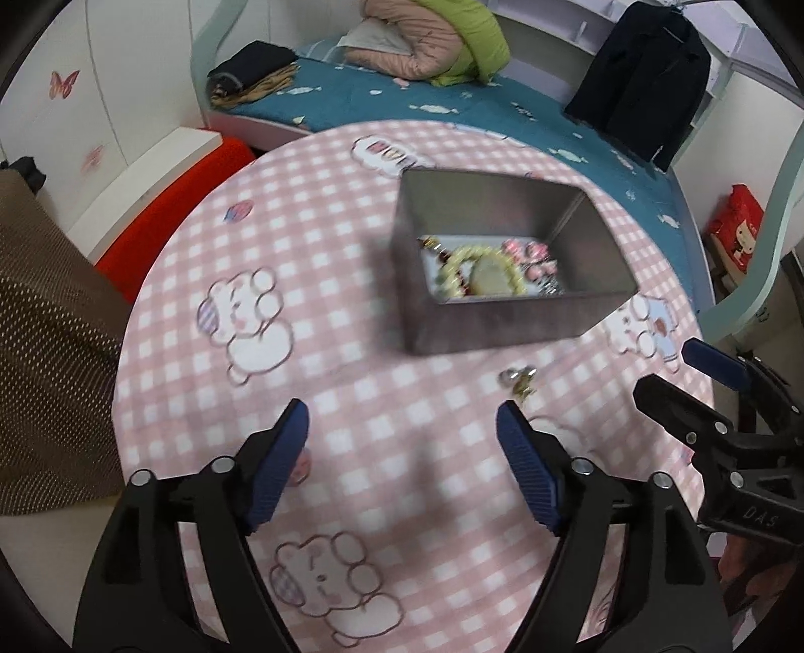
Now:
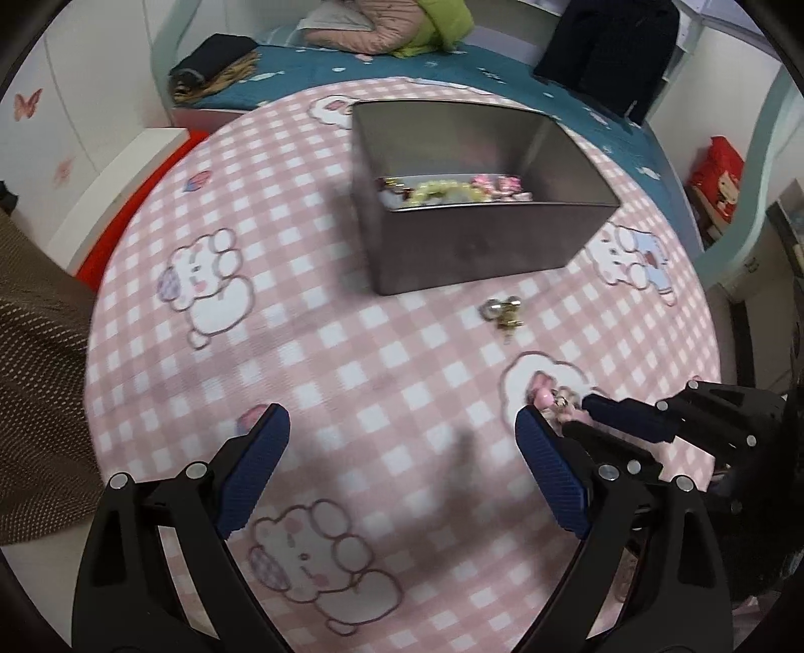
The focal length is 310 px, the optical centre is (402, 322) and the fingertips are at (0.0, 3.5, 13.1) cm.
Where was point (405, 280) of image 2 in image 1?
[436, 343]
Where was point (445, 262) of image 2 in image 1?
[474, 329]
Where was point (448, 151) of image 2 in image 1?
[484, 215]
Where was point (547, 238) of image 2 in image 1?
[567, 312]
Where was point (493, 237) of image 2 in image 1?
[519, 310]
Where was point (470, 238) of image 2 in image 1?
[498, 310]
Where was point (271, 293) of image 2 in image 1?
[310, 341]
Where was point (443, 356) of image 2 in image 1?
[462, 417]
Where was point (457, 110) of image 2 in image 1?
[498, 181]
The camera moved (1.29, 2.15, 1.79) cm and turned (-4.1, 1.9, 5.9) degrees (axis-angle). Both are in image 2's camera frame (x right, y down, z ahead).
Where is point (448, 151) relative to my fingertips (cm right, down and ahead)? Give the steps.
Match in image 1: (484, 215)
Lens distortion: too large to triangulate
Depth by eye ≈ 18.9 cm
Right of the camera ≈ 3.2 cm
Down from the camera ≈ -11.8 cm
Offset = (right, down, depth) − fingertips = (3.2, -11.8, 18.9) − (0.0, 3.5, 13.1) = (3.2, -15.3, 5.8) cm
Is that point where the fingertips would close? no
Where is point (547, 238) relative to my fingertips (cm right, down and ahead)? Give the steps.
Match in image 1: (567, 312)
Lens distortion: too large to triangulate
Depth by eye ≈ 14.9 cm
Right of the camera ≈ 7.9 cm
Down from the camera ≈ -4.6 cm
Offset = (right, down, depth) − fingertips = (7.9, -4.6, 14.9) − (0.0, 3.5, 13.1) = (7.9, -8.1, 1.8) cm
Is that point where the fingertips would close? no
